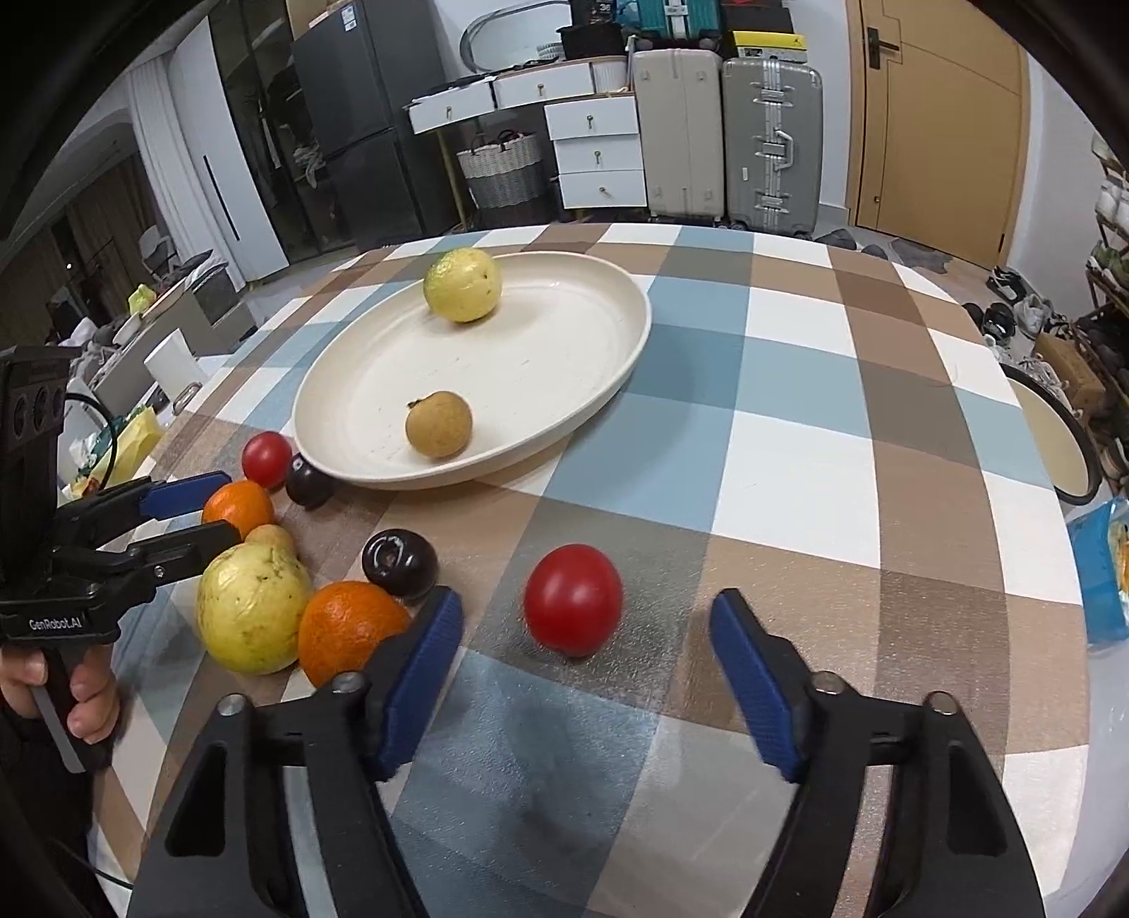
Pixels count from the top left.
the red tomato at [574, 591] span across (cm): 2.7
3D dist the red tomato at [574, 591] to the cream plate at [535, 368] (cm): 13.5
the cream plate at [535, 368] or the red tomato at [574, 591] farther away: cream plate
